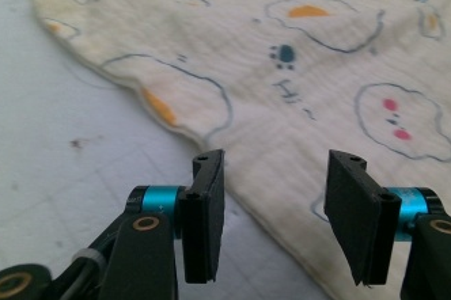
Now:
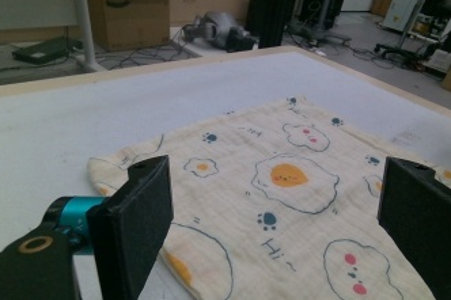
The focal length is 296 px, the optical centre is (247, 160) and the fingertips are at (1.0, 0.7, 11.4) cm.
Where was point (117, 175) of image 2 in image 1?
[74, 8]
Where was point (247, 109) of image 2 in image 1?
out of view
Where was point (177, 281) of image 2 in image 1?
[157, 124]
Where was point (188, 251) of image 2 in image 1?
[169, 92]
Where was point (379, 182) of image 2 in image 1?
[433, 17]
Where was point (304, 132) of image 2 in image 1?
out of view
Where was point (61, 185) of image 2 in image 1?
[12, 38]
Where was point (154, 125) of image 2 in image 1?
out of view
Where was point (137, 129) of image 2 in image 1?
out of view
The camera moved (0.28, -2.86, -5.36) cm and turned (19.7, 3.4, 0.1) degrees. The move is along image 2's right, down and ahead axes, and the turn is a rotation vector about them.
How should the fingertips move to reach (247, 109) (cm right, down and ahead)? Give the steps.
Match in image 1: out of view, so can't triangulate
Estimated depth: about 36.4 cm
Right of the camera = (x - centre x) * depth / focal length = (247 - 247) * 36.4 / 296 = 0.0 cm
Down from the camera = (y - centre y) * depth / focal length = (109 - 160) * 36.4 / 296 = -6.3 cm
Offset = (right, down, depth) - fingertips = (0.0, -6.3, 36.4) - (1.0, 0.7, 11.4) = (-1.0, -7.0, 25.0) cm
Is that point where the fingertips would close? no
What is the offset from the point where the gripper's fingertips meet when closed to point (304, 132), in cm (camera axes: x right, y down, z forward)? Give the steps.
Match in image 1: out of view, so can't triangulate
Estimated depth: about 34.1 cm
Right of the camera = (x - centre x) * depth / focal length = (304 - 247) * 34.1 / 296 = 6.6 cm
Down from the camera = (y - centre y) * depth / focal length = (132 - 160) * 34.1 / 296 = -3.2 cm
Offset = (right, down, depth) - fingertips = (6.6, -3.2, 34.1) - (1.0, 0.7, 11.4) = (5.6, -3.9, 22.7) cm
Is that point where the fingertips would close? no
